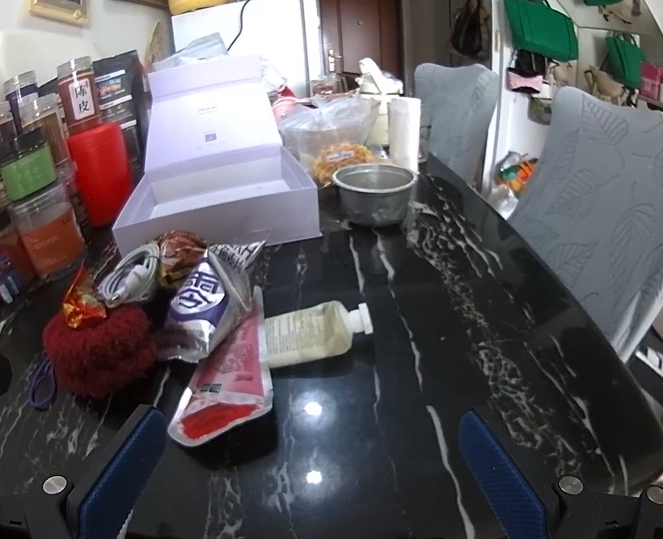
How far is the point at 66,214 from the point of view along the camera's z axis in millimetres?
346

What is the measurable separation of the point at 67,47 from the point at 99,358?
0.797m

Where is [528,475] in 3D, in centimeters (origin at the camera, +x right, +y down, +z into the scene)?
(4.8, 4.8, 6.5)

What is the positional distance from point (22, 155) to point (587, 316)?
2.014 ft

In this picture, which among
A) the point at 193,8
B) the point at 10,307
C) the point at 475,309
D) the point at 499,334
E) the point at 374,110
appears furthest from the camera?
the point at 193,8

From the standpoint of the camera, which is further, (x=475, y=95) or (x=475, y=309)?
(x=475, y=95)

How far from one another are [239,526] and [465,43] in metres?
2.566

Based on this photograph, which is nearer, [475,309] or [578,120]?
[475,309]

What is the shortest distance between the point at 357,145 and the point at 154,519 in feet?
1.659

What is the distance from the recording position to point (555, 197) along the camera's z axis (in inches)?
22.99

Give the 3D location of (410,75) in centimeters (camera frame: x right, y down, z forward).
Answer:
(87.9, -214.6, 344.2)

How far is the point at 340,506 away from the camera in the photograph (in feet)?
0.503

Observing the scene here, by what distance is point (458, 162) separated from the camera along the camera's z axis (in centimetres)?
77.1

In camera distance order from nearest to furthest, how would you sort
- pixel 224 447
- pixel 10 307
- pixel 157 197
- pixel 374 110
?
pixel 224 447 < pixel 10 307 < pixel 157 197 < pixel 374 110

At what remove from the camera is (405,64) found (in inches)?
134.78

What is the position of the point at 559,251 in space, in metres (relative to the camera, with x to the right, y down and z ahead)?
(0.411, -0.042, 0.547)

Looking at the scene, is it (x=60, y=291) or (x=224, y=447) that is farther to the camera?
(x=60, y=291)

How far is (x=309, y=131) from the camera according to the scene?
510 millimetres

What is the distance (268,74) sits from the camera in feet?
2.891

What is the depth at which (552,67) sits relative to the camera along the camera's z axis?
60.73 inches

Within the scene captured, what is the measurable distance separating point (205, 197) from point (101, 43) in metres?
0.667

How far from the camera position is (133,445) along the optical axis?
0.079 meters

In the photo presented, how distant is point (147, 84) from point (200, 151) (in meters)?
0.242
